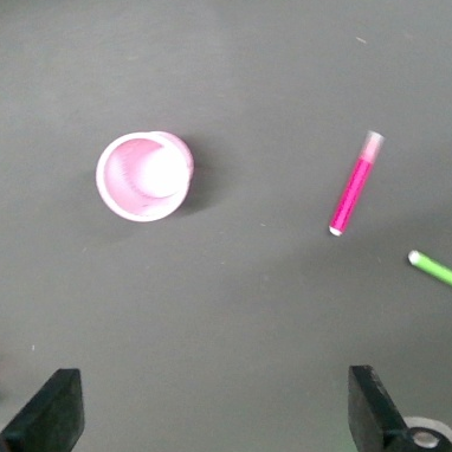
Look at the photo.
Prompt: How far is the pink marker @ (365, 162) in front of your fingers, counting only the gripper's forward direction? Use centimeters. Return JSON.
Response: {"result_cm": 40.7}

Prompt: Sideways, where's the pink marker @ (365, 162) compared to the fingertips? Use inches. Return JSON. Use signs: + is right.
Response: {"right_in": 6.1}

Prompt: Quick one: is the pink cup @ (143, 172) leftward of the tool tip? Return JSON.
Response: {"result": true}

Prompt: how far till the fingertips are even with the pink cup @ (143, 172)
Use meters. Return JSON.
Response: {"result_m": 0.397}

